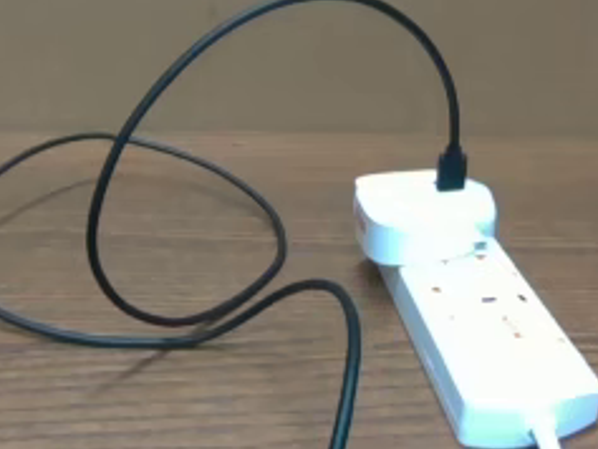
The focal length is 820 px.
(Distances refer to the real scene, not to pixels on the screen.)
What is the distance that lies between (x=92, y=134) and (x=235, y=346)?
266 millimetres

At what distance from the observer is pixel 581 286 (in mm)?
465

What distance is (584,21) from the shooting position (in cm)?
60.3

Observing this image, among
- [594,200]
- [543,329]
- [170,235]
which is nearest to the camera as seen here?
[543,329]

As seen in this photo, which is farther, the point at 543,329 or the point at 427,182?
the point at 427,182

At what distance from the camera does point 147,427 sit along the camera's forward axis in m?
0.35

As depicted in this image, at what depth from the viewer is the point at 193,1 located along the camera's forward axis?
22.69 inches

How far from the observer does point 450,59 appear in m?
0.61

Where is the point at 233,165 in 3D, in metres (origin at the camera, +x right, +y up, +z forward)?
(-0.047, 0.043, 0.577)

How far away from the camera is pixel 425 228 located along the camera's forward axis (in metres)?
0.42

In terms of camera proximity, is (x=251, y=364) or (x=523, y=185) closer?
(x=251, y=364)

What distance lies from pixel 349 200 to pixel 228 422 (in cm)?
21.7

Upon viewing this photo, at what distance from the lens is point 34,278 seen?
0.44 meters

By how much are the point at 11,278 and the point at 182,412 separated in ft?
0.47

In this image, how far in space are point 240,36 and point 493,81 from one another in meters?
0.19

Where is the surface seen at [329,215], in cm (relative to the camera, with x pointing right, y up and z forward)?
(1.8, 0.6, 52.1)

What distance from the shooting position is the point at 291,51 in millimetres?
601
